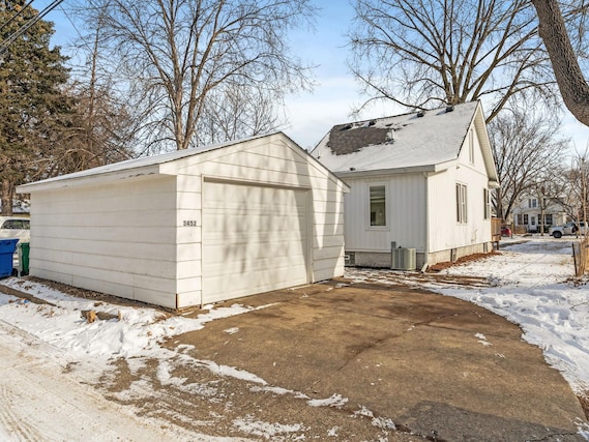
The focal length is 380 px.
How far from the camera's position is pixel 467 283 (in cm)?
900

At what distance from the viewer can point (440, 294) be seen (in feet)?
25.4

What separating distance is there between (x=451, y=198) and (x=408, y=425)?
11.4 metres

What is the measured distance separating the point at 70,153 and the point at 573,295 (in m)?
20.0

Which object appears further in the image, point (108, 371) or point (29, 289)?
point (29, 289)

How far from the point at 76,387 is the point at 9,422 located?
66 cm

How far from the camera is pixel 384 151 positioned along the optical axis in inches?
529

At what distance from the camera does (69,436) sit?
2796 millimetres

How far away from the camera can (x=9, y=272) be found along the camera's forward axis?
1017 centimetres

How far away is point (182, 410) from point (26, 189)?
913 cm

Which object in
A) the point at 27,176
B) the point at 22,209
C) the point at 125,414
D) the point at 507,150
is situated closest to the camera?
the point at 125,414

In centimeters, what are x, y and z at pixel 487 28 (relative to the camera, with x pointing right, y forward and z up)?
(1089, 2169, 1088)

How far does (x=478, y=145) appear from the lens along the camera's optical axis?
16.4m

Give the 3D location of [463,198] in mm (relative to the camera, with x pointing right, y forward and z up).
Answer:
(6281, 14279, 846)

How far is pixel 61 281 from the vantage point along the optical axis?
8678 mm

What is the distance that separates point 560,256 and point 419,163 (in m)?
8.97

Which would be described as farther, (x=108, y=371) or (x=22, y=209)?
(x=22, y=209)

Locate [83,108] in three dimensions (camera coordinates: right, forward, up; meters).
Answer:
(-11.47, 20.92, 6.13)

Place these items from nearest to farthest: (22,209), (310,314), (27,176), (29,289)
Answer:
1. (310,314)
2. (29,289)
3. (27,176)
4. (22,209)

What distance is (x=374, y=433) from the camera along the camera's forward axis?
2749mm

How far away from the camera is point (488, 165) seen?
1759 cm

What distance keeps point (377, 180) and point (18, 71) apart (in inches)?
895
